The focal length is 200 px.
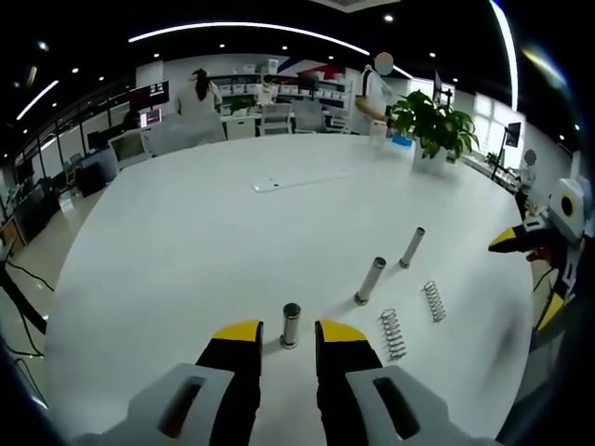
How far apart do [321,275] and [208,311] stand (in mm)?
129

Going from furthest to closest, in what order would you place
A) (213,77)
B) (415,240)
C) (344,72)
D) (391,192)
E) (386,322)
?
(344,72)
(213,77)
(391,192)
(415,240)
(386,322)

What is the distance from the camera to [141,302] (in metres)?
0.17

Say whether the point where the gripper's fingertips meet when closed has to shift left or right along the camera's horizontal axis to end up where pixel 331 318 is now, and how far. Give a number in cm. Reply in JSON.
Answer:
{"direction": "right", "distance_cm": 3.4}

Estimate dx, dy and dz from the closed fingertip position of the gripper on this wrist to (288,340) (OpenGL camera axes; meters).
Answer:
(-0.007, -0.031, -0.029)

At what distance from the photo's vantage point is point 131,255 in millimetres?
221

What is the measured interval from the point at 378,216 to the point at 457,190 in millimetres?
498

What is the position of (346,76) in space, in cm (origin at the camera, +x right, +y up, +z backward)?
(165.6, 478.5, -450.7)

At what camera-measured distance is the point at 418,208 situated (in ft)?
1.21

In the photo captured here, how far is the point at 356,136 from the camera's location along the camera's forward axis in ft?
3.73

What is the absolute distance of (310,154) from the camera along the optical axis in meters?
0.64

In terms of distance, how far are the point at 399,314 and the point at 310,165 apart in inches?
17.82

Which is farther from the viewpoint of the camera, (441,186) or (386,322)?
(441,186)

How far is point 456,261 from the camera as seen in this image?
235mm

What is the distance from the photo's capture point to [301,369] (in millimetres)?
133

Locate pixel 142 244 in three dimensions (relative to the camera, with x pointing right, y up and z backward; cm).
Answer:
(-23.4, -2.1, -24.1)

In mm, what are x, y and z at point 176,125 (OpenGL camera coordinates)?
(-652, 592, -843)

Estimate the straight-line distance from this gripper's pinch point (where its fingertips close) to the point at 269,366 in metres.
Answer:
0.06

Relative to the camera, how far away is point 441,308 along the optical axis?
0.17 metres

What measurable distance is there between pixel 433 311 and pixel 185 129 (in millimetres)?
1261

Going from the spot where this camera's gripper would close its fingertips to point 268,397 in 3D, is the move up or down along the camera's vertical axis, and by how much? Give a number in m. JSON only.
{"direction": "down", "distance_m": 0.070}

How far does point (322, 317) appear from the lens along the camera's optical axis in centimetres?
17.6

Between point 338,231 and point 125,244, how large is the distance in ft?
1.14

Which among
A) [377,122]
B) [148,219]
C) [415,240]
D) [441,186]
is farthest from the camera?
[377,122]

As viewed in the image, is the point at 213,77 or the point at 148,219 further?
the point at 213,77

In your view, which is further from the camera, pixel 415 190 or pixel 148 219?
pixel 415 190

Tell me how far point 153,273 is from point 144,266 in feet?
0.08
